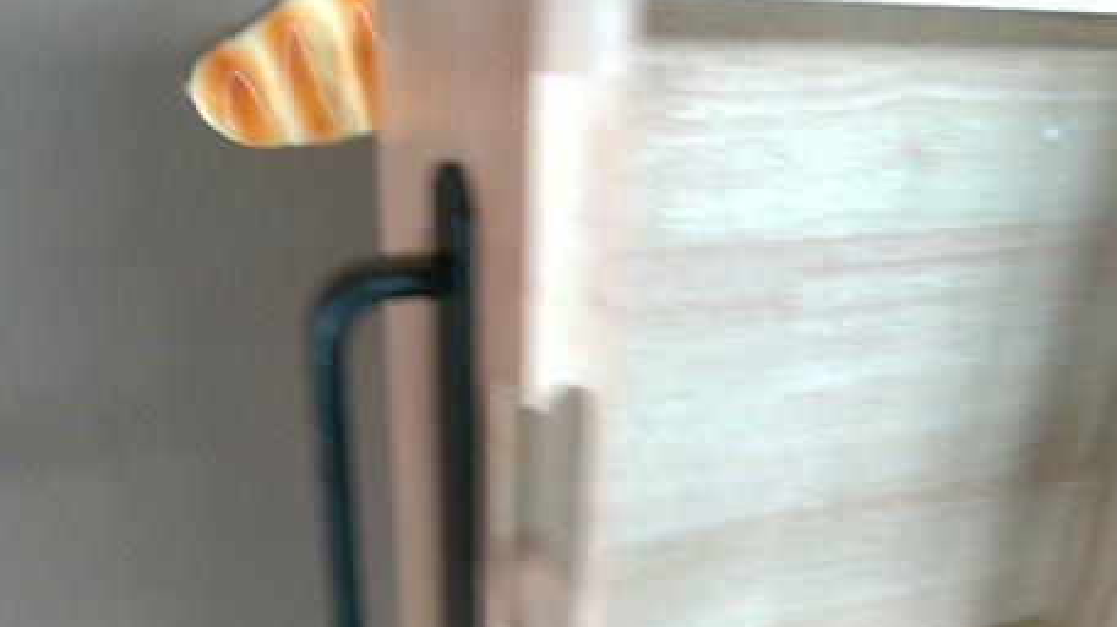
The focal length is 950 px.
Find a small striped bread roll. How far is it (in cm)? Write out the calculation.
Pixel: (290, 64)
Opposite edges: (277, 2), (290, 146)
Span in pixels = √((290 - 277)² + (146 - 2)²) = 145 px
Actual span ≈ 5.8 cm
Depth = focal length × actual span / span in pixels = 950 × 5.8 / 145 = 38.0 cm
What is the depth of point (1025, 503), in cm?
41.4
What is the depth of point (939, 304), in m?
0.345
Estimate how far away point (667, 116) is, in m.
0.275
